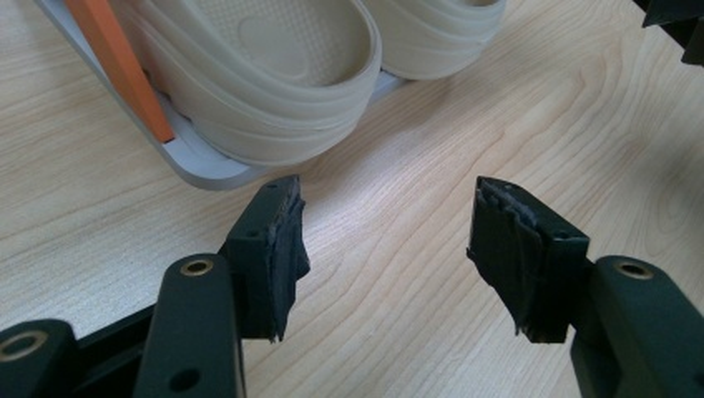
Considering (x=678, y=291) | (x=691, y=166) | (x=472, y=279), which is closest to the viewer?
(x=678, y=291)

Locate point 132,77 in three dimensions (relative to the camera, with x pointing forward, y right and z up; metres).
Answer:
(0.141, -0.087, 0.048)

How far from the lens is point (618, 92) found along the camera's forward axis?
32.6 centimetres

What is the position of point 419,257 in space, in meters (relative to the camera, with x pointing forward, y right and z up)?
(0.192, 0.036, -0.031)

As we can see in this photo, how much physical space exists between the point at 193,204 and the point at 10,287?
0.070 m

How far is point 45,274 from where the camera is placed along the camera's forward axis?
0.452ft

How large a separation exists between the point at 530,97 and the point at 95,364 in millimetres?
307

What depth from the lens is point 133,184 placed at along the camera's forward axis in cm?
16.1

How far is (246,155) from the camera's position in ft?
0.524

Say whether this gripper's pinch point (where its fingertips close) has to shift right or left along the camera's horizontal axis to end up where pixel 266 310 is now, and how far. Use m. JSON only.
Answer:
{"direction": "left", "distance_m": 0.028}

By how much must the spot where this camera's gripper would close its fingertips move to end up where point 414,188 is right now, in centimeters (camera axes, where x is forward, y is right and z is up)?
(9.8, 2.6, 0.8)

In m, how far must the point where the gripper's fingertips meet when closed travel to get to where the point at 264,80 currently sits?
0.064

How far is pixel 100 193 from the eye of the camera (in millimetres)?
156

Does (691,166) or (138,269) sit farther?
(691,166)

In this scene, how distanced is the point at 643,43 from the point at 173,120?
468 millimetres

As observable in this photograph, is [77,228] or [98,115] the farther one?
[98,115]

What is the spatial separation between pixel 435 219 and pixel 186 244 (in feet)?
0.425

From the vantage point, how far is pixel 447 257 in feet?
0.648

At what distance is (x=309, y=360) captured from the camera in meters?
0.155

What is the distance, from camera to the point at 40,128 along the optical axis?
15.9 cm

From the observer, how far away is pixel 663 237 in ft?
0.857

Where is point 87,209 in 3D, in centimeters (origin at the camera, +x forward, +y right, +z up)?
(15.1, -11.2, -0.4)

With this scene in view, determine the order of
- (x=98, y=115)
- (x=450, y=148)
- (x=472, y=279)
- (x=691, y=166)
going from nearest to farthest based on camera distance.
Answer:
1. (x=98, y=115)
2. (x=472, y=279)
3. (x=450, y=148)
4. (x=691, y=166)

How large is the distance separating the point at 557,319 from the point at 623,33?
43.6 centimetres

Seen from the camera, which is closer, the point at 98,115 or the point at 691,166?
the point at 98,115

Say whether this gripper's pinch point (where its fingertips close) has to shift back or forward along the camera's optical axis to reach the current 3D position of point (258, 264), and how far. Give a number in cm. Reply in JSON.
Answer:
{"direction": "back", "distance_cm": 3.8}

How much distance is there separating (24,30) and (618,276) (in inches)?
10.02
